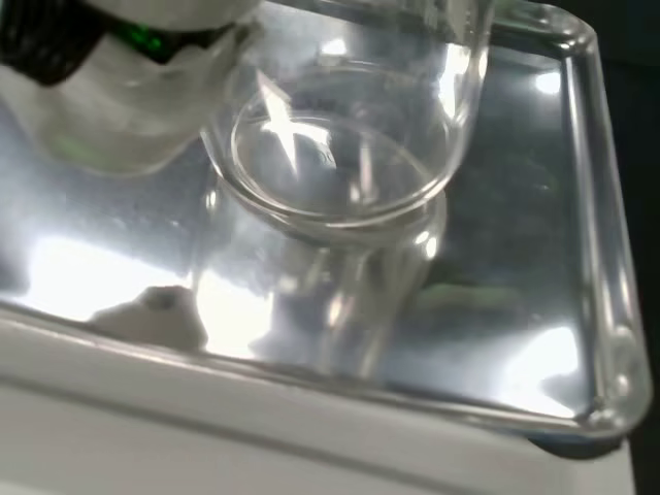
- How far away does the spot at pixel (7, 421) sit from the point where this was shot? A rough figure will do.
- 172 millimetres.
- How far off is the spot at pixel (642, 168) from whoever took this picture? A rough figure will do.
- 285 millimetres.
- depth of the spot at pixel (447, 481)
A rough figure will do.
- 174 millimetres.
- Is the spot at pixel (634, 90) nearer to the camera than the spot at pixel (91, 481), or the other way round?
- The spot at pixel (91, 481).
